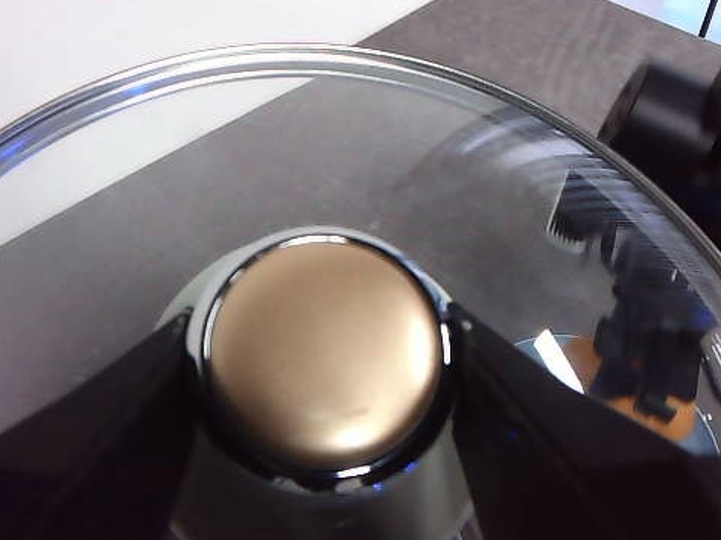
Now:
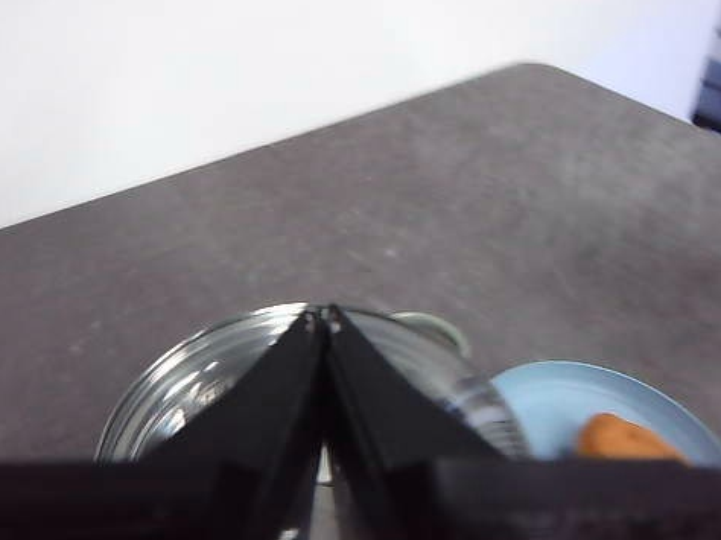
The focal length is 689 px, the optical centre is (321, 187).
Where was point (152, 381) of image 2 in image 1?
hidden
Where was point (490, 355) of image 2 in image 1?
hidden
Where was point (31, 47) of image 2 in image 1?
out of view
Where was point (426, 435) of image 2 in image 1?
on the gripper
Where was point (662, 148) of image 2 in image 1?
[640, 61]
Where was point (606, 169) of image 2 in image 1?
[584, 96]
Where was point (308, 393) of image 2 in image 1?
on the gripper
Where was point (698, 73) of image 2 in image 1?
out of view
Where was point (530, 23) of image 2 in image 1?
out of view
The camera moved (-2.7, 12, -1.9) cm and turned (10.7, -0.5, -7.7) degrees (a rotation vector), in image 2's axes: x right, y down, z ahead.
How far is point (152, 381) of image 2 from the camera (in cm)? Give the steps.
Match in image 1: hidden, so can't triangulate
Depth ≈ 43.3 cm
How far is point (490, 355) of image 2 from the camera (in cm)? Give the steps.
Match in image 1: hidden, so can't triangulate
Depth ≈ 63.9 cm
